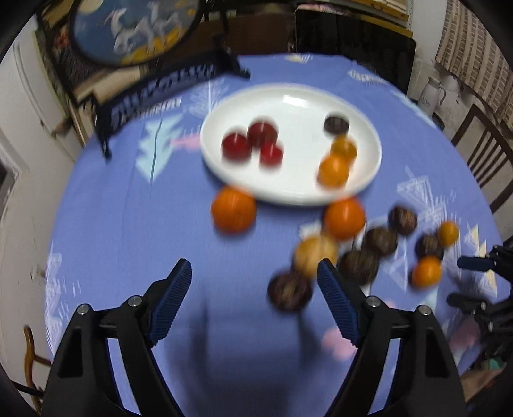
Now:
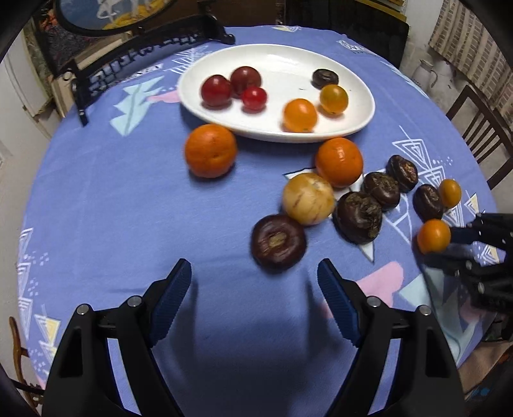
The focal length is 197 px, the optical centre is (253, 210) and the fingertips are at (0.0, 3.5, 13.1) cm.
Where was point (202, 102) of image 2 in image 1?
[223, 157]
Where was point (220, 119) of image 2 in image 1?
[240, 177]
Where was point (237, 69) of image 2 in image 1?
[255, 123]
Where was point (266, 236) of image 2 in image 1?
[280, 287]
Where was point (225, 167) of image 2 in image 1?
[246, 225]
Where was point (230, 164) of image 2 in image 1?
[250, 221]
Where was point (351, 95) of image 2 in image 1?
[360, 142]
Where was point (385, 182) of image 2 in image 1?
[383, 236]
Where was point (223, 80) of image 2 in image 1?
[242, 139]
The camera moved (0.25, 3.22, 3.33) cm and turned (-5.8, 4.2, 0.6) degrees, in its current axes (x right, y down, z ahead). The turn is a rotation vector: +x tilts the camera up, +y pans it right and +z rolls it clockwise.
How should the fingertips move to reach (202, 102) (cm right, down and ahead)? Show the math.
In image 1: (223, 157)
Lens distortion: too large to triangulate
Depth ≈ 20.5 cm
Right of the camera ≈ -6.2 cm
Down from the camera ≈ -13.0 cm
From the fingertips = (right, down, depth) - fingertips = (-6.2, -13.0, 20.5) - (0.0, 3.5, 13.1) = (-6.2, -16.5, 7.4) cm
Is that point where the fingertips would close? no
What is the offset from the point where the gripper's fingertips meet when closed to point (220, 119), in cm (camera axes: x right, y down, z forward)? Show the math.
In image 1: (240, 177)
Lens distortion: too large to triangulate
Depth ≈ 19.7 cm
Right of the camera ≈ -3.7 cm
Down from the camera ≈ -10.0 cm
From the fingertips = (right, down, depth) - fingertips = (-3.7, -10.0, 19.7) - (0.0, 3.5, 13.1) = (-3.7, -13.5, 6.6) cm
Is that point where the fingertips would close? no
